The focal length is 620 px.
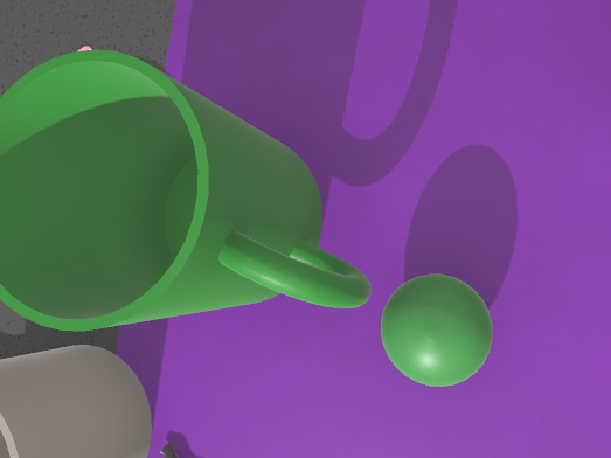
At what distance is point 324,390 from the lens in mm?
255

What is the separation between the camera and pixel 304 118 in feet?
0.866

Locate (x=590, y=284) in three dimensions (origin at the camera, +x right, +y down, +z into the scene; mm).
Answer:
(106, 21, 228)

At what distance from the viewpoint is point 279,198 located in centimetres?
20.6

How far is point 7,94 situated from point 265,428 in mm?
164

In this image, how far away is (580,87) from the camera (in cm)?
23.3

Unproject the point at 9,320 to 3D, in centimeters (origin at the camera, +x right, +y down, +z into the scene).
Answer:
(-14.1, 4.4, 30.1)

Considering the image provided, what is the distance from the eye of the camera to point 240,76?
0.274 m

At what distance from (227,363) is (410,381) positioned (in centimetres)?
7.8

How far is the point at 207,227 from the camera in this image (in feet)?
0.513

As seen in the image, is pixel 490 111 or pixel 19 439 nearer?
pixel 19 439

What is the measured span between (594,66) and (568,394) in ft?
0.409

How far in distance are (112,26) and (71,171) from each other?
0.377ft

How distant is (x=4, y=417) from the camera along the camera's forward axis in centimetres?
20.5

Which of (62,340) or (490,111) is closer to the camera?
(490,111)

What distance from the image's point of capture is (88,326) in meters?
0.161
